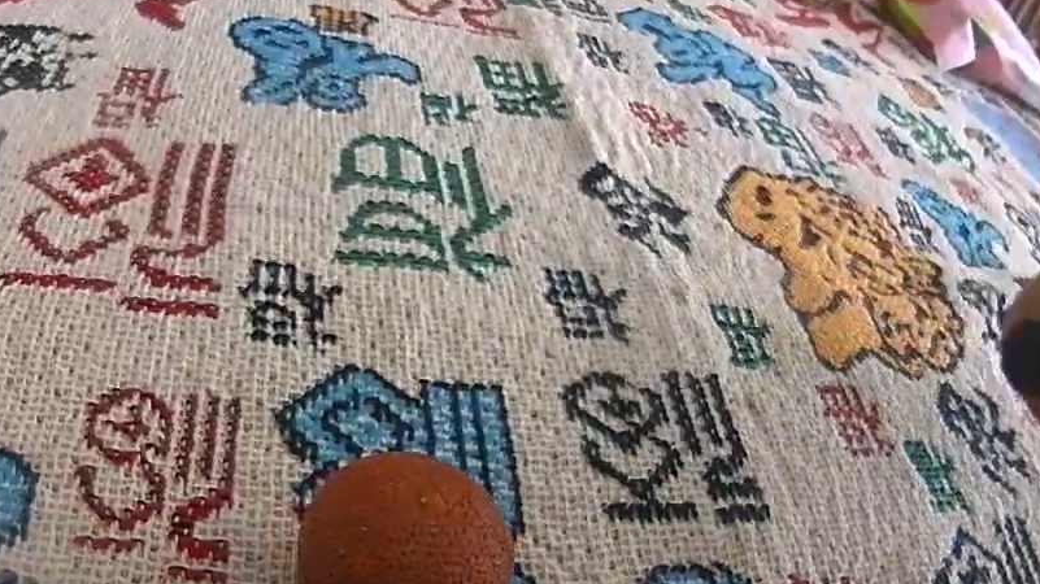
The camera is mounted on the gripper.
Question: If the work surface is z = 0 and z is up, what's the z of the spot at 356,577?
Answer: 22 mm

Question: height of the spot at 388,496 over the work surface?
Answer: 26 mm

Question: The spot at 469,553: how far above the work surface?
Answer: 25 mm

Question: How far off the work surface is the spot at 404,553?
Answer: 25 mm

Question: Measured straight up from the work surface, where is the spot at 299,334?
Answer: 0 mm

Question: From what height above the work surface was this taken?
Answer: 119 mm

